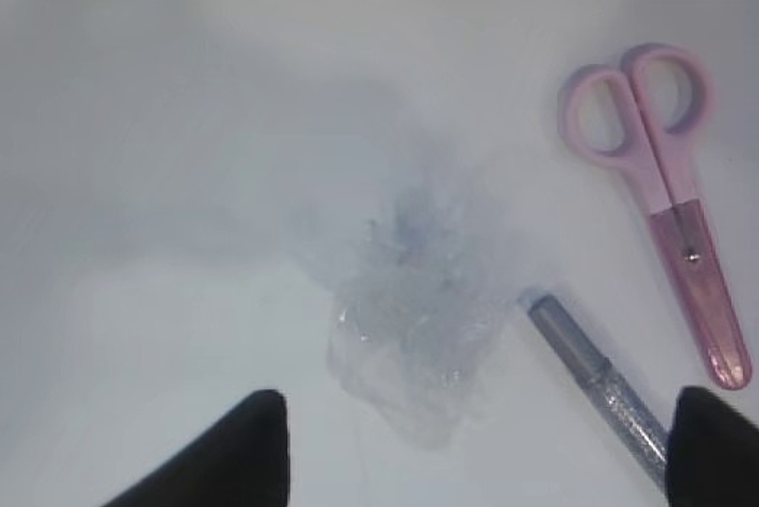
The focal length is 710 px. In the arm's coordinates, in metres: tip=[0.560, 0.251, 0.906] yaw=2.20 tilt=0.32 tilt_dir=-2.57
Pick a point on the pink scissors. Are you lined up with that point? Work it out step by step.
Pink scissors: pixel (653, 157)
Where the gripper would land: (466, 318)
Offset right in the image ~ 0.065 m
Offset up in the image ~ 0.058 m
Image right, in the arm's axes = (cos(yaw), sin(yaw)) = (cos(2.20), sin(2.20)) = (-0.589, 0.808)
Image up, in the arm's axes = (-sin(yaw), cos(yaw)) = (-0.808, -0.589)
Move = offset right * image right + offset up * image up = 0.065 * (-0.589, 0.808) + 0.058 * (-0.808, -0.589) = (-0.085, 0.018) m
New position = tip + move = (0.560, 0.251) + (-0.085, 0.018) = (0.475, 0.269) m
Length of the move = sqrt((-0.085)**2 + 0.018**2) = 0.087 m
Lined up (within 0.02 m)? 0.087 >= 0.02, so no
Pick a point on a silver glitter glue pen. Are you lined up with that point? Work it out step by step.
Silver glitter glue pen: pixel (607, 390)
Where the gripper would land: (466, 318)
Offset right in the image ~ 0.049 m
Offset up in the image ~ -0.023 m
Image right, in the arm's axes = (cos(yaw), sin(yaw)) = (cos(2.20), sin(2.20)) = (-0.589, 0.808)
Image up, in the arm's axes = (-sin(yaw), cos(yaw)) = (-0.808, -0.589)
Move = offset right * image right + offset up * image up = 0.049 * (-0.589, 0.808) + (-0.023) * (-0.808, -0.589) = (-0.010, 0.053) m
New position = tip + move = (0.560, 0.251) + (-0.010, 0.053) = (0.550, 0.304) m
Length of the move = sqrt((-0.010)**2 + 0.053**2) = 0.054 m
Lined up (within 0.02 m)? 0.054 >= 0.02, so no
